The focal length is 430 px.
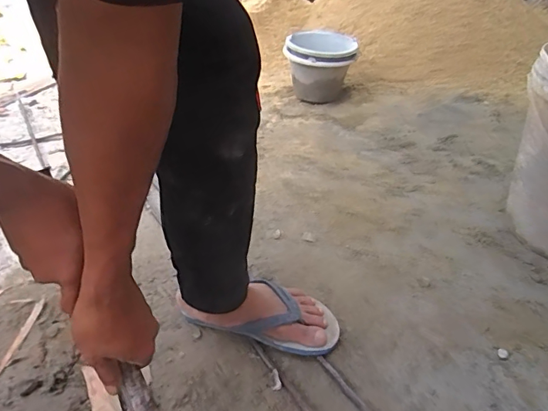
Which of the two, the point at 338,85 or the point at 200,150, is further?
the point at 338,85

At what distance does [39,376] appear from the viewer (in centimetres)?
67.7

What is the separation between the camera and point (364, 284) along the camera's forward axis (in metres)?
0.787

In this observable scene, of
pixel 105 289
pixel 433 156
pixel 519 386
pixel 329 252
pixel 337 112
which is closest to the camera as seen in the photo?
pixel 105 289

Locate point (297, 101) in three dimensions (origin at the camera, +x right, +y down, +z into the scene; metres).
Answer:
(0.085, -0.380, 1.549)

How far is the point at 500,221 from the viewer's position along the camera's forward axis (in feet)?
3.103

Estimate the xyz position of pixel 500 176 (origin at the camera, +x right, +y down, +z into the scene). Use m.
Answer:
(0.578, -0.074, 1.083)

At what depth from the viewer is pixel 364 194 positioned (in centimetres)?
102.1

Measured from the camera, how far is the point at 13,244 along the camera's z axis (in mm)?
432

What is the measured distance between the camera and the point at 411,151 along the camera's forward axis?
1197mm

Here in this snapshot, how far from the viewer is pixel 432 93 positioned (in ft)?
4.862

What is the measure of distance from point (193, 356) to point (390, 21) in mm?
1470

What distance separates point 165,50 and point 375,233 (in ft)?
2.209

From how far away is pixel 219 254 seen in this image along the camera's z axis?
1.938 ft

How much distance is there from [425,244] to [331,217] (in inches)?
8.05

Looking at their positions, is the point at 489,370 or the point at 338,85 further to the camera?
the point at 338,85

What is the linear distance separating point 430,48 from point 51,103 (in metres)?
1.400

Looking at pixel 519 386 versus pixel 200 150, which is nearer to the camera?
pixel 200 150

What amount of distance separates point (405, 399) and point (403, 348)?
83 millimetres

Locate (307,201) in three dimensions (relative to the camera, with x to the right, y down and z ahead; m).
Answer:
(0.082, -0.011, 1.031)

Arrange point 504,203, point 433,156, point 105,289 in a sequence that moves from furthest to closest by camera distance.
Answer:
point 433,156 → point 504,203 → point 105,289

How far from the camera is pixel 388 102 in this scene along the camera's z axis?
1527mm

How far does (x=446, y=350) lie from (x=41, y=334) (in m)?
0.659
